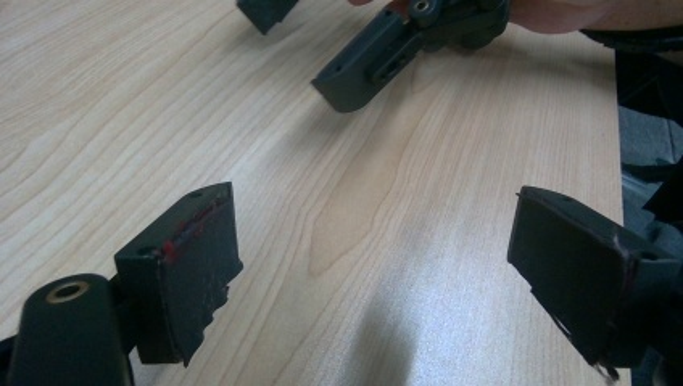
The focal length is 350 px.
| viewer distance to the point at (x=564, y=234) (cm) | 7.7 |
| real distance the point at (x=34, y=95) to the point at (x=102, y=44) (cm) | 4.7 |
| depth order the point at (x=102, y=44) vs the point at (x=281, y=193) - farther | point at (x=102, y=44) |
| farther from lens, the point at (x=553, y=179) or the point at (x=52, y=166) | point at (x=553, y=179) |
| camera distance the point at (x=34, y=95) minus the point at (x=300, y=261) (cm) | 2.4 |
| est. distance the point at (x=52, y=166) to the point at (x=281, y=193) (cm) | 9.4 |
